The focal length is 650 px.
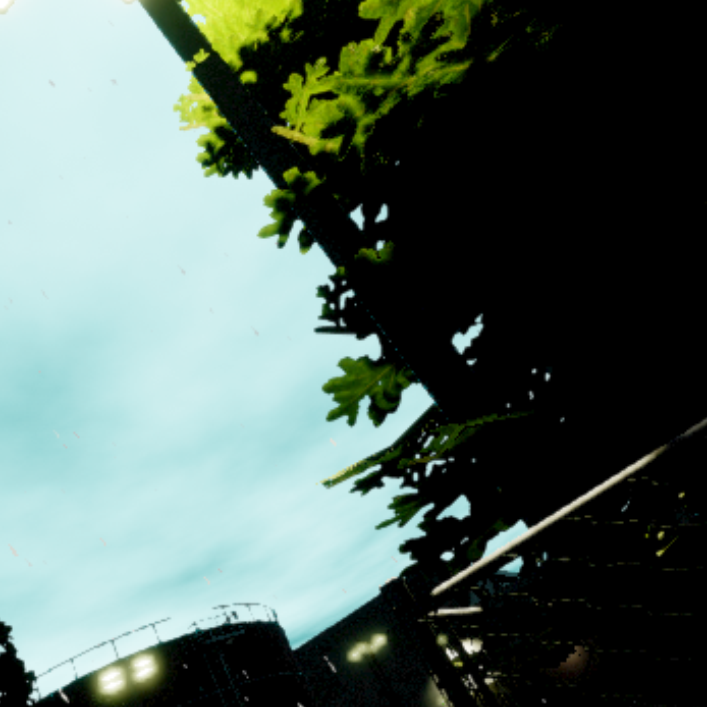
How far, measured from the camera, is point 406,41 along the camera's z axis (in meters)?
2.69

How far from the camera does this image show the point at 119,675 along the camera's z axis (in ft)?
73.5

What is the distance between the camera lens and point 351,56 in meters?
2.68

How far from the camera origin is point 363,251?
269 centimetres

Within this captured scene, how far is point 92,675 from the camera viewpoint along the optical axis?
27202 mm

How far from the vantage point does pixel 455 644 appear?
5.06ft

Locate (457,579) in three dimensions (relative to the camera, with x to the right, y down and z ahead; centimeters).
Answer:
(25, 56, 160)

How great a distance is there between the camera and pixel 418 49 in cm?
276

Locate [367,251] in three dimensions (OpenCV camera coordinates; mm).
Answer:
(39, -382, 2696)

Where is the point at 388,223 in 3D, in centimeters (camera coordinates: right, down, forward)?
(17, -73, 403)

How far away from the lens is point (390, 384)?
10.8 ft

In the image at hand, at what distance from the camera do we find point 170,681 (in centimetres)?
2778
